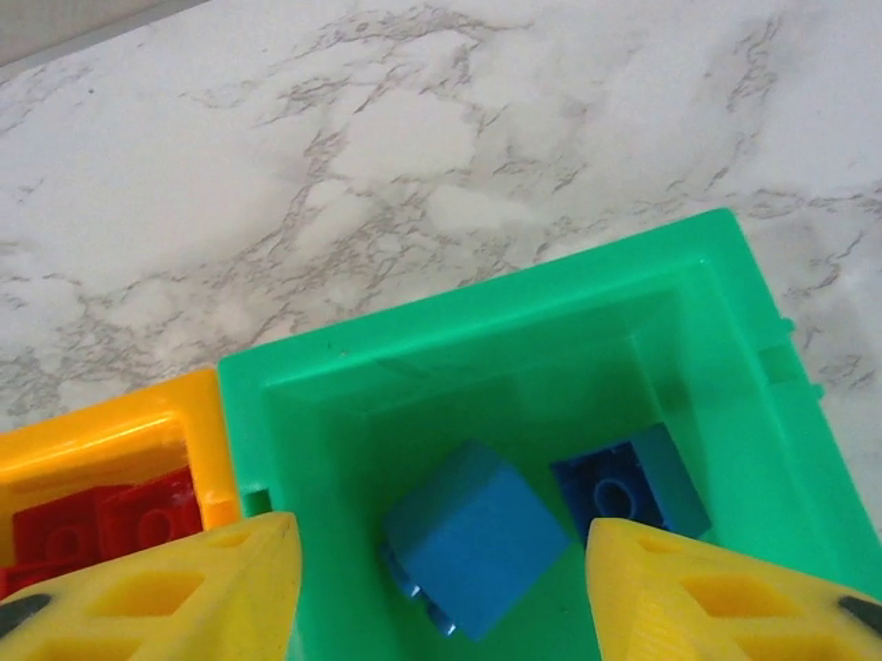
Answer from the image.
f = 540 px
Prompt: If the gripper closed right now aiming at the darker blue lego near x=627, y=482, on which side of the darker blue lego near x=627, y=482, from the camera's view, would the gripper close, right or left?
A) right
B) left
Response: B

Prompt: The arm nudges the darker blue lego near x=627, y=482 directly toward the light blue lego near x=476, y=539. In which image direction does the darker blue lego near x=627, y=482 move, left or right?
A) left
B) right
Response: A

